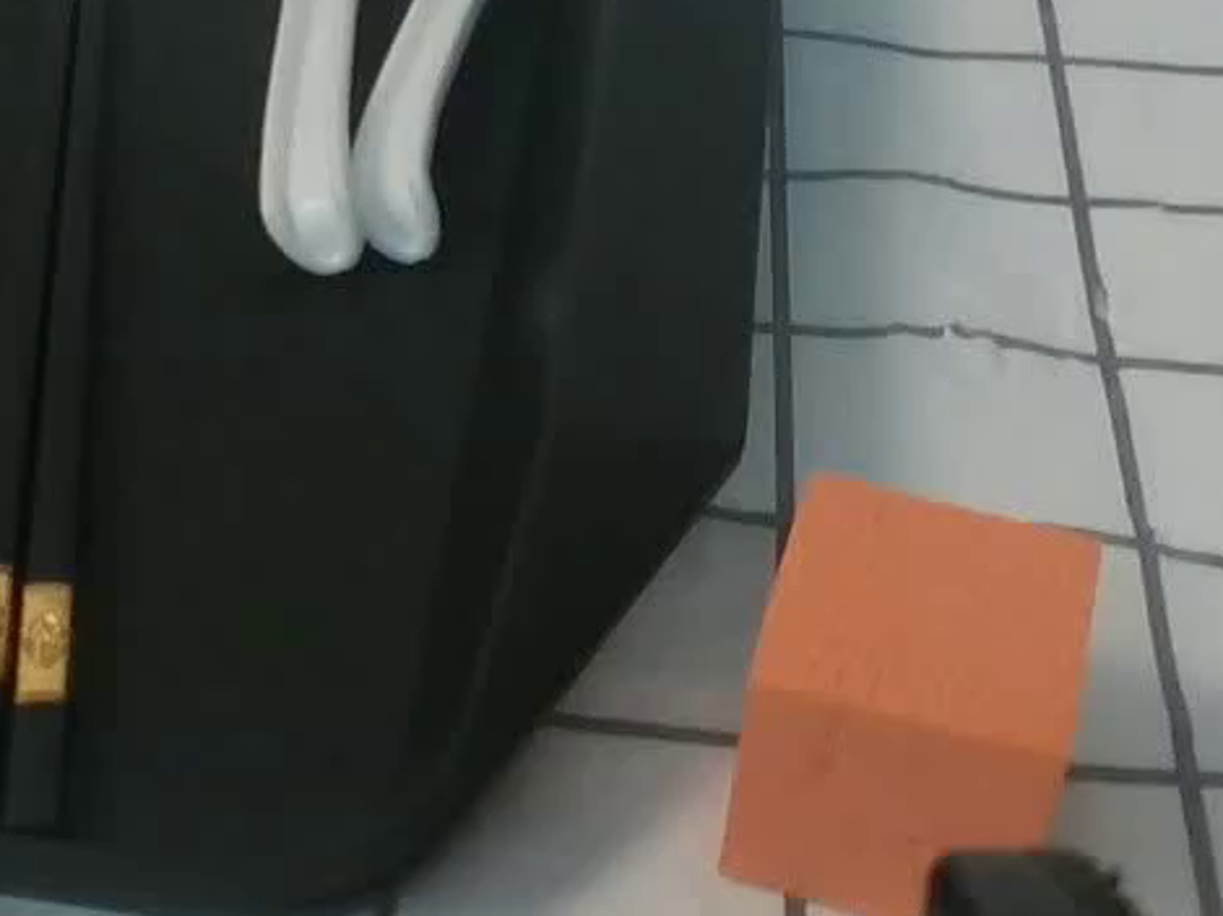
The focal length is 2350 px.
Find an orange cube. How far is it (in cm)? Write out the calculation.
Position in the image: (914, 688)
Edge pixels: (863, 913), (959, 508)
Size in pixels = √((959 - 863)² + (913 - 508)²) = 416 px
True size ≈ 4.7 cm
Depth = focal length × true size / size in pixels = 2350 × 4.7 / 416 = 26.6 cm
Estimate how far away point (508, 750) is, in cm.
27.4
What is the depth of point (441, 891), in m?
0.276
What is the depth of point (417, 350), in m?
0.343
